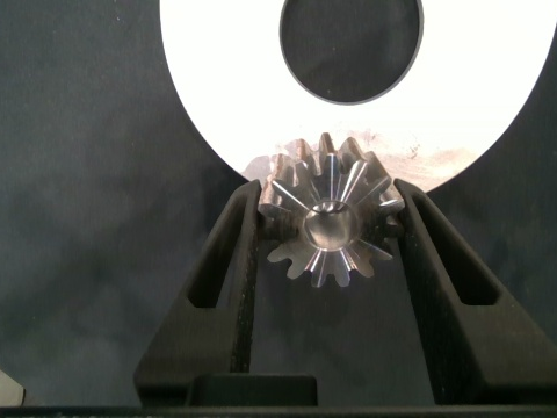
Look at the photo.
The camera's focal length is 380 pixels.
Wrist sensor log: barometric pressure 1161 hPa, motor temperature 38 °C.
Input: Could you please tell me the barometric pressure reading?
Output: It is 1161 hPa.
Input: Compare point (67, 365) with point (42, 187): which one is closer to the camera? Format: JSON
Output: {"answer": "point (42, 187)"}
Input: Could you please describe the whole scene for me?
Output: A gripper's two fingers are on either side of a shiny metal gear, seen from above. Beyond it, a bright, flat ring with a round hole in the middle rests on a dark surface.
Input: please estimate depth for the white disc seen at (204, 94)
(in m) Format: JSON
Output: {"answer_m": 0.145}
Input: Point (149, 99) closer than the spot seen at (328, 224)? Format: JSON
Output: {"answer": false}
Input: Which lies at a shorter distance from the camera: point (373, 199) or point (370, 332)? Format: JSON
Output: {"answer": "point (373, 199)"}
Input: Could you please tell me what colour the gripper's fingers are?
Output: The gripper's fingers are black.
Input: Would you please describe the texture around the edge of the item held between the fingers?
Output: Its edge is ringed with ridged teeth separated by grooves.
